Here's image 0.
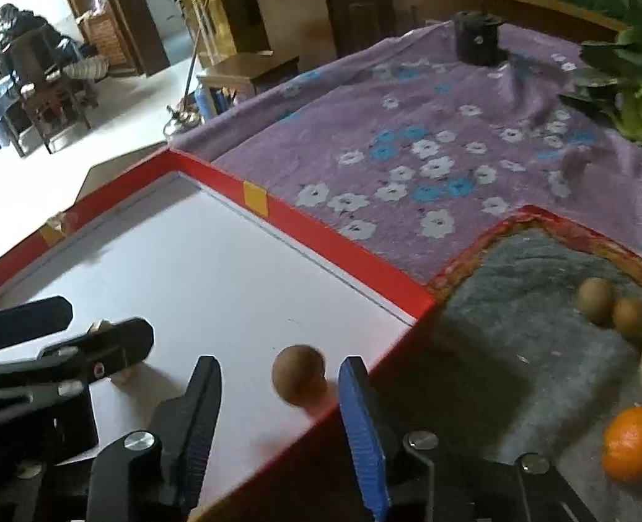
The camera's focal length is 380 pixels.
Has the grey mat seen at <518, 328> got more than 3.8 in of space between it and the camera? yes
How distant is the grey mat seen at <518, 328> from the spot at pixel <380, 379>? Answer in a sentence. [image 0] In the real scene, the spot at pixel <380, 379> and the grey mat seen at <518, 328> are separated by 3.2 in, point to point.
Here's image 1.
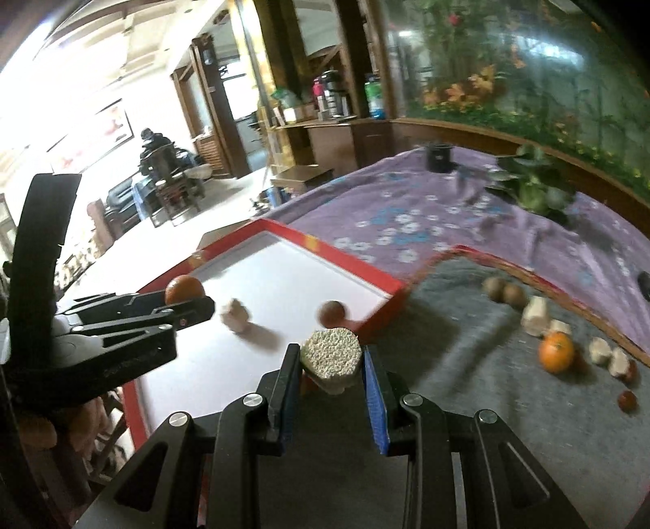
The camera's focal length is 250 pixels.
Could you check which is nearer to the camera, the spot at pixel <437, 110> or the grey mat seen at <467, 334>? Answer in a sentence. The spot at pixel <437, 110> and the grey mat seen at <467, 334> differ in depth, and the closer of them is the grey mat seen at <467, 334>.
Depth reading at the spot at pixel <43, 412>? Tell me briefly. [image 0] The spot at pixel <43, 412> sits 2.6 in from the camera.
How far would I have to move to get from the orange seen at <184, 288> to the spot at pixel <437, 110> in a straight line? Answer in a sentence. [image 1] The segment joining the orange seen at <184, 288> and the spot at pixel <437, 110> has a length of 57.8 in.
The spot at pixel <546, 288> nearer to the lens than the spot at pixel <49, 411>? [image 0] no
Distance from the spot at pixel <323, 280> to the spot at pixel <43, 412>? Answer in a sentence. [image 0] As the crow flies, the spot at pixel <43, 412> to the spot at pixel <323, 280> is 6.2 in.
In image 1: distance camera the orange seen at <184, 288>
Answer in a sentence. Along the camera's viewing axis, the orange seen at <184, 288> is 6.5 in out.
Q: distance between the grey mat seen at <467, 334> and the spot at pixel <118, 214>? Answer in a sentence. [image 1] The real-world distance between the grey mat seen at <467, 334> and the spot at pixel <118, 214> is approximately 179.4 in.
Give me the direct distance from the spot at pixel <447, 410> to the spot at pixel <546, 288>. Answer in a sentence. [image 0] Measured point to point, the spot at pixel <447, 410> and the spot at pixel <546, 288> are 3.6 in apart.
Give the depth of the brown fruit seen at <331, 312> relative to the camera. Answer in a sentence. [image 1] The brown fruit seen at <331, 312> lies at roughly 8.1 in from the camera.
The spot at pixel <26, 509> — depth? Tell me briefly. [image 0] The spot at pixel <26, 509> sits 1.7 in from the camera.
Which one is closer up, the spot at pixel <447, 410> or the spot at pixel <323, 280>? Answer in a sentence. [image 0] Between the spot at pixel <447, 410> and the spot at pixel <323, 280>, the one that comes first in depth is the spot at pixel <447, 410>.
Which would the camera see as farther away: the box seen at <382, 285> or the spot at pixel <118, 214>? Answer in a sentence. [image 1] Comparing the spot at pixel <118, 214> and the box seen at <382, 285>, the more distant object is the spot at pixel <118, 214>.
